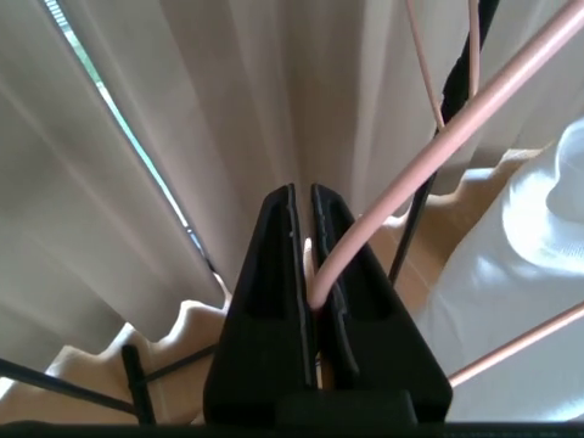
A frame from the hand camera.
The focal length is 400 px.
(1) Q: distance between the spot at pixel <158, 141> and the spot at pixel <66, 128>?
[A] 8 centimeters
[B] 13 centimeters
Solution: B
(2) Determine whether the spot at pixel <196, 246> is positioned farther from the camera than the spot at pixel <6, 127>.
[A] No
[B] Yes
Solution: B
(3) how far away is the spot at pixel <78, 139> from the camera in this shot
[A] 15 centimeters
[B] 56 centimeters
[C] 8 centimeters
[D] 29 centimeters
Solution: B
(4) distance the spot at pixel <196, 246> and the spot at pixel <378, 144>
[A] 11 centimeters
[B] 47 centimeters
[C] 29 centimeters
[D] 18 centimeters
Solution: B
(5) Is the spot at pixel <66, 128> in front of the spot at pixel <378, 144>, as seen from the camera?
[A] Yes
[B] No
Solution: A
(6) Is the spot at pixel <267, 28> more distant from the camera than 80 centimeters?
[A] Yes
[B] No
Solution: B
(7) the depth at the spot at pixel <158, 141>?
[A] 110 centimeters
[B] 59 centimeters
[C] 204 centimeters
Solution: B
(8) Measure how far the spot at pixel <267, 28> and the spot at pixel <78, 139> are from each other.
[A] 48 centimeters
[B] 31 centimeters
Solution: B
